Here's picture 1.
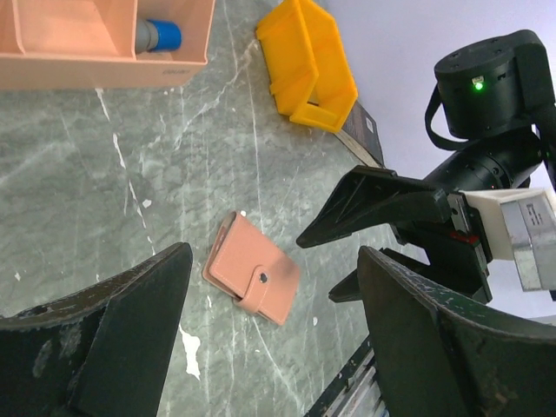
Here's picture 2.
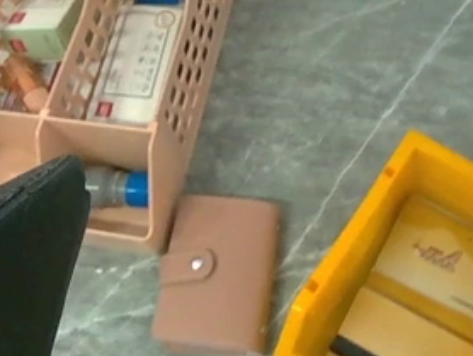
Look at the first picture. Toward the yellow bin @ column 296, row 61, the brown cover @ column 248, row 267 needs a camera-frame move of 2.1 inches to the right, 9.9 inches up and 4.8 inches forward.
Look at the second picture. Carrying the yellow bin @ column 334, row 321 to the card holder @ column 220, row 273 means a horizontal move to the left in the frame.
